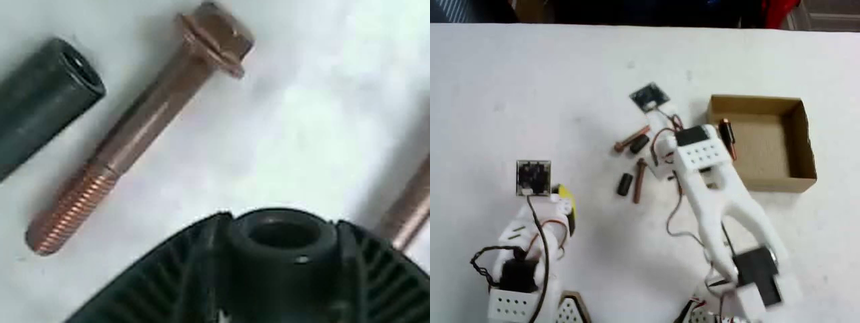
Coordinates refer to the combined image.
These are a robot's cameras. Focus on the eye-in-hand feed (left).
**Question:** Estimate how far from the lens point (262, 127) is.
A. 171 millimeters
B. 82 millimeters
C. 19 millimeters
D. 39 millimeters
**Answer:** A

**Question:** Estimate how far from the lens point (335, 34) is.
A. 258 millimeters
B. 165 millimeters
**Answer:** B

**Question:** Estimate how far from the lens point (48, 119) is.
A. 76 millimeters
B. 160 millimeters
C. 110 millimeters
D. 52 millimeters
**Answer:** B

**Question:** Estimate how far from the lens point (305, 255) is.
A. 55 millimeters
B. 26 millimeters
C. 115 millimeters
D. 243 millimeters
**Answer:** C

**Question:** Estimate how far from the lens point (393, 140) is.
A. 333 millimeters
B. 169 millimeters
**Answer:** B

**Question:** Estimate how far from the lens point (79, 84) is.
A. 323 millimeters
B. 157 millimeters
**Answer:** B

